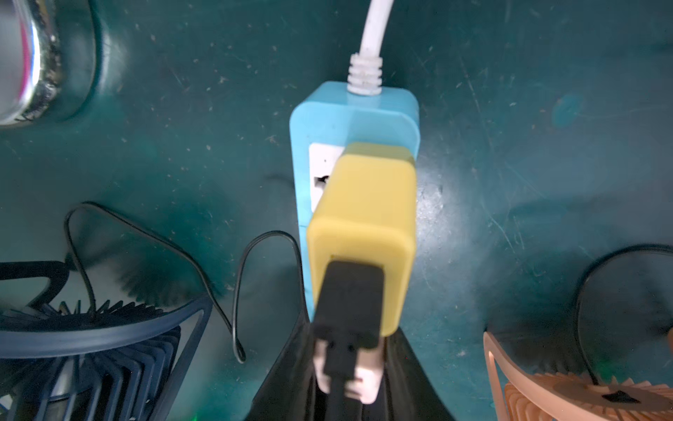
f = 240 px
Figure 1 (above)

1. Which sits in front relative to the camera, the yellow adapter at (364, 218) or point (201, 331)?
Between the yellow adapter at (364, 218) and point (201, 331), the one that comes first in depth is the yellow adapter at (364, 218).
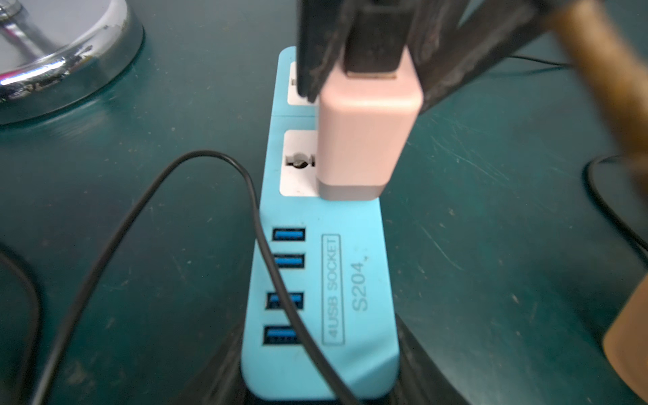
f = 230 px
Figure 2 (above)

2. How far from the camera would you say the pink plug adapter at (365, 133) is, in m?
From the lens, the pink plug adapter at (365, 133) is about 0.063 m away.
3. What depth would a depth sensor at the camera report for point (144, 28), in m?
Along the camera's viewing axis, point (144, 28) is 0.178 m out.
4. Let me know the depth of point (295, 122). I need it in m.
Point (295, 122) is at a depth of 0.103 m.
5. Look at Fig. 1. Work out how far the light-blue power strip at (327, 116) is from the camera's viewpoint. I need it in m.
Relative to the camera, the light-blue power strip at (327, 116) sits at a depth of 0.084 m.
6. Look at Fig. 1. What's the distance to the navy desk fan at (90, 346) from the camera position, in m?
The camera's distance to the navy desk fan at (90, 346) comes out to 0.123 m.
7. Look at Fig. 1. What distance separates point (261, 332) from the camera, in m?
The distance from the camera to point (261, 332) is 0.234 m.
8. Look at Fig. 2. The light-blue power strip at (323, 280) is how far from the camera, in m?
The depth of the light-blue power strip at (323, 280) is 0.075 m.
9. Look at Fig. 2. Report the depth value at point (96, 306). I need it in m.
From where the picture was taken, point (96, 306) is about 0.092 m away.
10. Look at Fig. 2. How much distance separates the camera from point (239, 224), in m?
Relative to the camera, point (239, 224) sits at a depth of 0.111 m.
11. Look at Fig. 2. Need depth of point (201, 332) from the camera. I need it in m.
The distance from the camera to point (201, 332) is 0.091 m.
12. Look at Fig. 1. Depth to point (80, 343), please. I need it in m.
The depth of point (80, 343) is 0.120 m.
